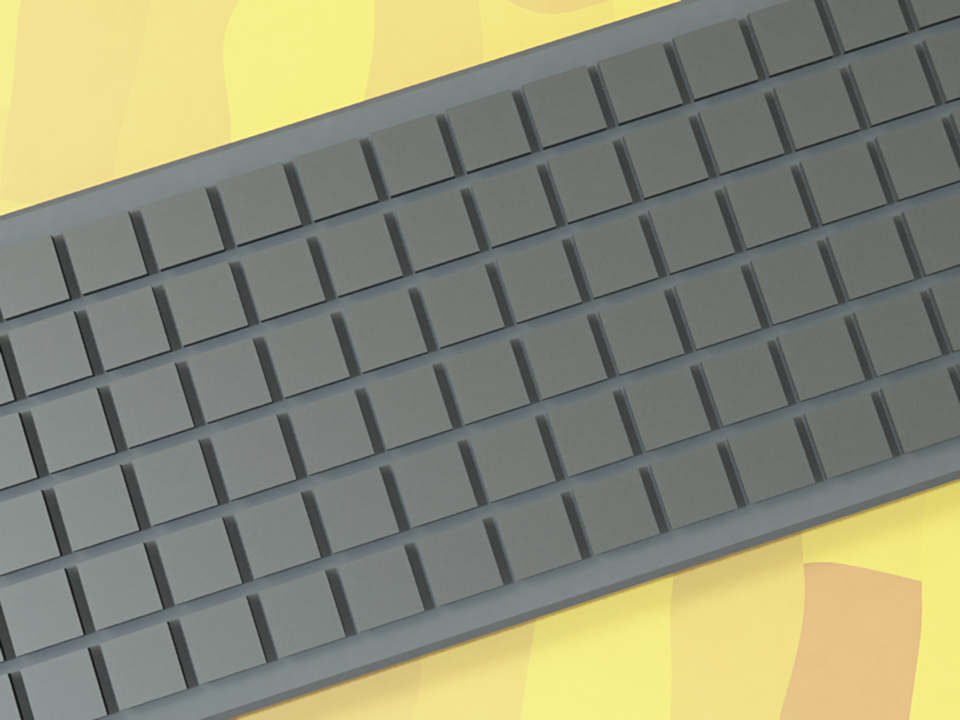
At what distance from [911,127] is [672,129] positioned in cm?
5.7

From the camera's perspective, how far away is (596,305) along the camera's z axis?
45.0cm

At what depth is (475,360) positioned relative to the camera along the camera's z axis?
44.6cm

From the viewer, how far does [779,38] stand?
456 mm

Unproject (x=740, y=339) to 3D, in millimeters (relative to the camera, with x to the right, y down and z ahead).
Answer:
(61, -5, 449)

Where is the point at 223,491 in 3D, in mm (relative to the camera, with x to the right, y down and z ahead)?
(-60, 31, 445)

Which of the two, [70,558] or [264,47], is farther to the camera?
[264,47]

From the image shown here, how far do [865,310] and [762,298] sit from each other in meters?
0.024

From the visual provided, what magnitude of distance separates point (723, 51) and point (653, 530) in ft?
0.379

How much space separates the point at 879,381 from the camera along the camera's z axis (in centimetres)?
44.8

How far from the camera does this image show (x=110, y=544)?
1.454 ft

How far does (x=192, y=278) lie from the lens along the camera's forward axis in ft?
1.471

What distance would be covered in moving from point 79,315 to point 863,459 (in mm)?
187

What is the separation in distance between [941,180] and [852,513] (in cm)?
8.2

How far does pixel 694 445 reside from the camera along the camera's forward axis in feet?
1.463

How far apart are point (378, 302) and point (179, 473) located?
0.200 feet

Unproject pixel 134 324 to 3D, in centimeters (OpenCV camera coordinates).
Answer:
(-8.1, -0.8, 44.7)

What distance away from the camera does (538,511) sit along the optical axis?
0.441m

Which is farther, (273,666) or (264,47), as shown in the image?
(264,47)

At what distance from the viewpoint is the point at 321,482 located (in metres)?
0.445
